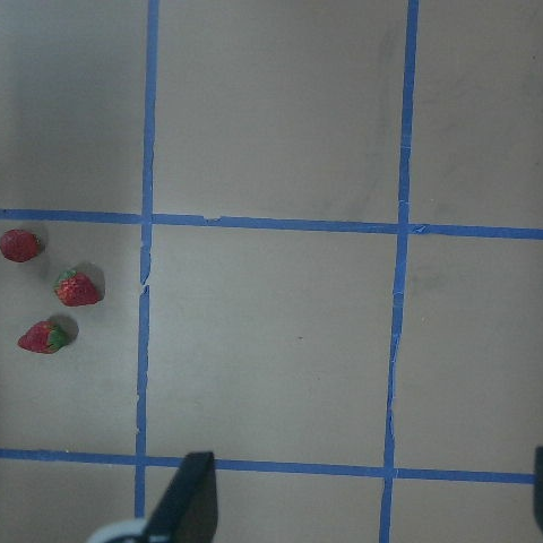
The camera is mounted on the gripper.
distance camera the strawberry located at <75, 289>
0.477 meters.
For alignment with the strawberry located at <75, 289>, is a left correction of the hand required? Reply YES or NO.
YES.
